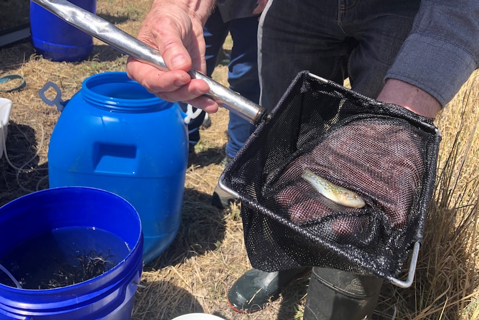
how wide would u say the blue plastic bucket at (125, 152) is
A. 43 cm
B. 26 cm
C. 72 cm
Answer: A. 43 cm
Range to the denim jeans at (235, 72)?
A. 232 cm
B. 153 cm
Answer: A. 232 cm
